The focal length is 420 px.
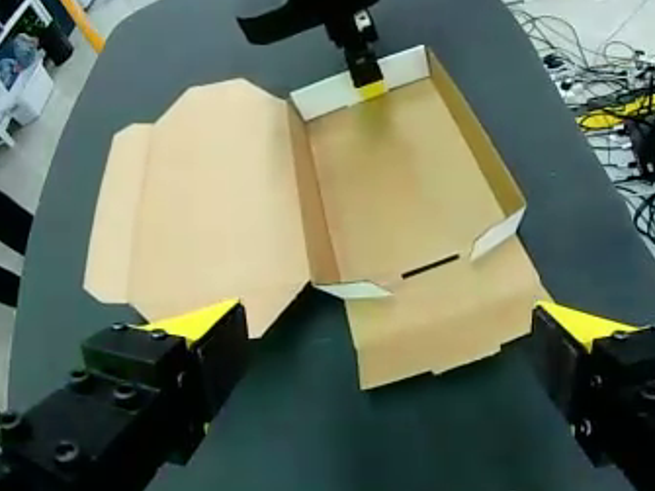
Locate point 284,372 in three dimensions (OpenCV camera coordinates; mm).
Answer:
(-34, 97, 302)

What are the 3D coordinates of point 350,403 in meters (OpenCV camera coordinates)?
(0.013, 0.113, 0.278)

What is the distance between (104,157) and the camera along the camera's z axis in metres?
0.493

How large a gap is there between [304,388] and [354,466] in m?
0.069

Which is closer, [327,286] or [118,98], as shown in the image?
[327,286]

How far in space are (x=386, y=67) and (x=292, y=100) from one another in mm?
95

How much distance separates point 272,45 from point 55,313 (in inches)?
16.84

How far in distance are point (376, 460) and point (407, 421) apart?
3.6cm

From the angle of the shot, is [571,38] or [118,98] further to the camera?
[571,38]

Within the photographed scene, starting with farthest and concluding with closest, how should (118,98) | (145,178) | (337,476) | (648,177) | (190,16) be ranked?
1. (648,177)
2. (190,16)
3. (118,98)
4. (145,178)
5. (337,476)

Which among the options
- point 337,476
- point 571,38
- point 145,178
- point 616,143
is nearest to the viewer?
point 337,476

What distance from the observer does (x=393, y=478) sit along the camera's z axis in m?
0.246

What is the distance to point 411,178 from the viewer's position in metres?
0.332

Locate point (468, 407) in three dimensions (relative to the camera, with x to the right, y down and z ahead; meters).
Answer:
(0.088, 0.113, 0.251)

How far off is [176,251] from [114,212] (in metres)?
0.073

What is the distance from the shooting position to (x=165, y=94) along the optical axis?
50.6cm

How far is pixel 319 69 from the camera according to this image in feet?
1.406

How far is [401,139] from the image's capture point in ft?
1.156

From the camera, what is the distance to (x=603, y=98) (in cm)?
107.2

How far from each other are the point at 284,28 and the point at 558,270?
27.2cm

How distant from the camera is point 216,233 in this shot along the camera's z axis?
0.298 m

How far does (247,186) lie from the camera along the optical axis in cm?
31.7
